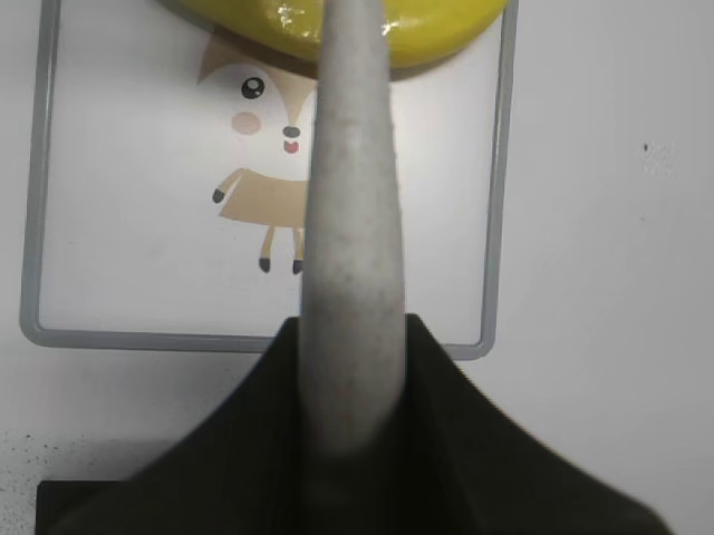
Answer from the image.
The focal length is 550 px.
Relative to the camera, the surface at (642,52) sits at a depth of 287 millimeters.
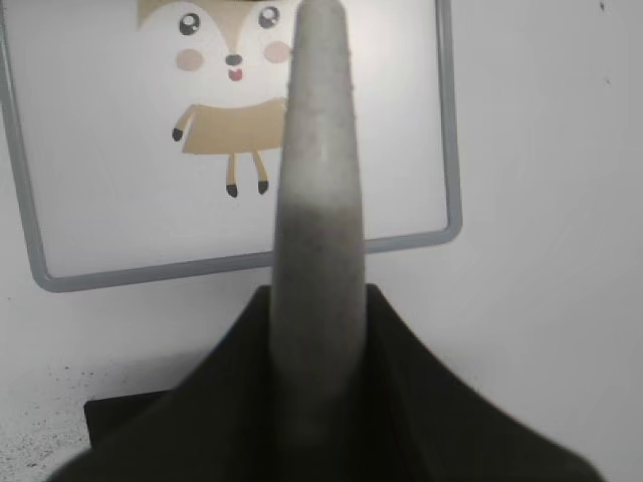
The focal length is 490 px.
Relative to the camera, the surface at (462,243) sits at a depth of 267 millimeters.
